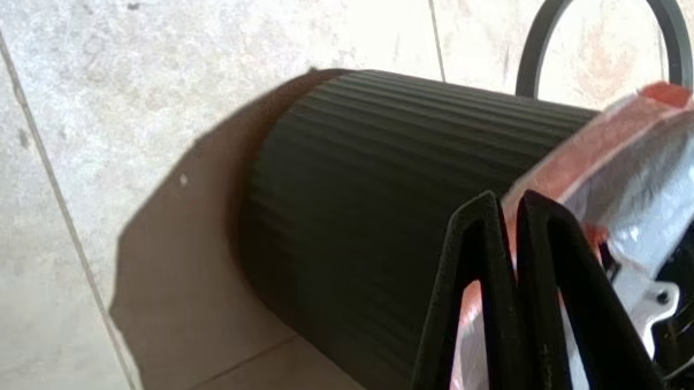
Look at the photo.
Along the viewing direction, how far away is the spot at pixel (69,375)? Maybe 19.3 in.
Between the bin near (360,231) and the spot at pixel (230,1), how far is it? Close to 8.2 in.
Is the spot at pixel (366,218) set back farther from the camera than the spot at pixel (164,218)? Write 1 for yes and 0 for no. 0
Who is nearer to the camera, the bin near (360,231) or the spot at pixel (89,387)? The bin near (360,231), by the look of it.
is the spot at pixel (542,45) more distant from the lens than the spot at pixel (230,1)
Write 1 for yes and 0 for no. 1
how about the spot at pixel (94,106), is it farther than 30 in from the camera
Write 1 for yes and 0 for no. 0
